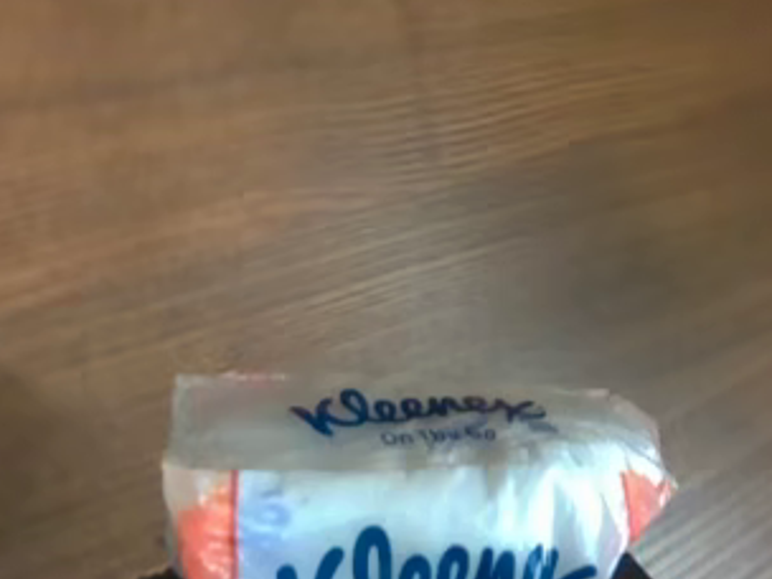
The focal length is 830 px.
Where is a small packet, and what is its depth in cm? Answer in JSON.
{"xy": [410, 516], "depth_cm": 7.0}
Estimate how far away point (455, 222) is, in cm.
30.1
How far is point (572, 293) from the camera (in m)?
0.327
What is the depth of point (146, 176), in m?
0.247
